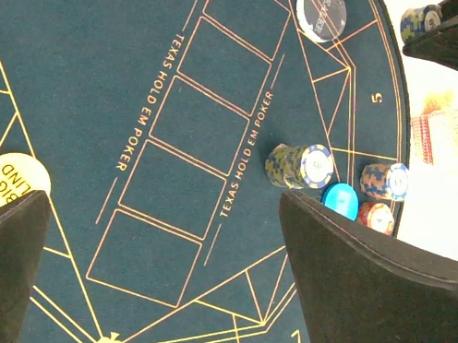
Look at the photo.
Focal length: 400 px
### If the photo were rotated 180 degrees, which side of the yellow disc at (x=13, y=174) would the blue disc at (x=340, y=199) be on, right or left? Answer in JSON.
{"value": "left"}

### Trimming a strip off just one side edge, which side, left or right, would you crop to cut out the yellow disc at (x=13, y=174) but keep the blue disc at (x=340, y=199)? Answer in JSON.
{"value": "left"}

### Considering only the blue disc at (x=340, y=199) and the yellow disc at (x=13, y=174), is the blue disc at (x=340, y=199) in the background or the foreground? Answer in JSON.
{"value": "the background"}

